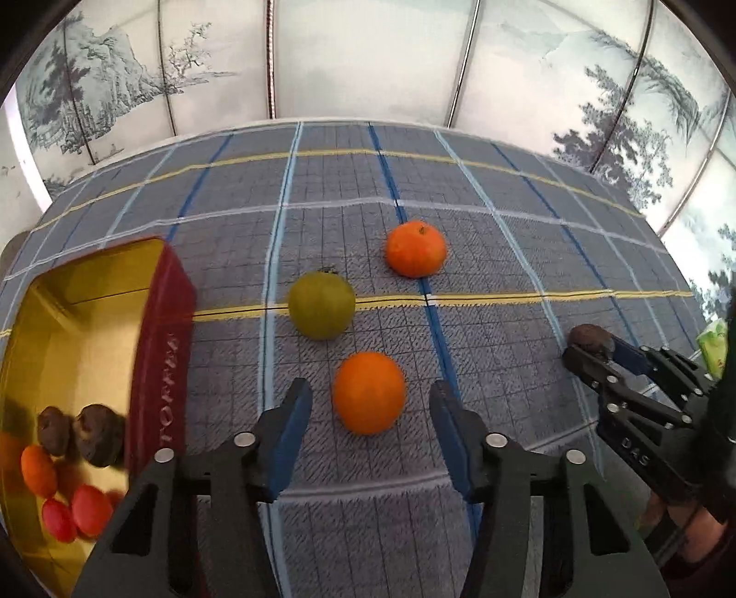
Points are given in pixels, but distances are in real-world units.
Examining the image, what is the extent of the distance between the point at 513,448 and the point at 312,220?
0.684 ft

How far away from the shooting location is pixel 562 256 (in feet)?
0.766

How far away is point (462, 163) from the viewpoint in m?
0.312

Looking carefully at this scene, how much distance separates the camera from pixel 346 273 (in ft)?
0.625

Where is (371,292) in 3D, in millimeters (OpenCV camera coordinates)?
(2, -12, 183)

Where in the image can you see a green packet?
(713, 345)

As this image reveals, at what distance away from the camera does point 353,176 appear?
26.2cm

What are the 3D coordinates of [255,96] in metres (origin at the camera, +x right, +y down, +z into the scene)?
(-0.308, -0.588, 0.561)

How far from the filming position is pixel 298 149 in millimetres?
293

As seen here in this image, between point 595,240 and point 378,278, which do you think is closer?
point 378,278

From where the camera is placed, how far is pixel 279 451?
73 mm

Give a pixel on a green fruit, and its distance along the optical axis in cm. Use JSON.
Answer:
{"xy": [321, 304], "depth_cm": 14.2}

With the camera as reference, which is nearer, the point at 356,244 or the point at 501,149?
the point at 356,244

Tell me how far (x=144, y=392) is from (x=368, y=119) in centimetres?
44.9

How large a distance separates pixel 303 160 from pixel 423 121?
56.7 cm

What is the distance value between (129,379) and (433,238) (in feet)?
0.609

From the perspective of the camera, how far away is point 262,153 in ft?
0.937

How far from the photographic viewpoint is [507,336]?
0.575ft

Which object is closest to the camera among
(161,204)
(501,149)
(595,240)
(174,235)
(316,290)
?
(316,290)
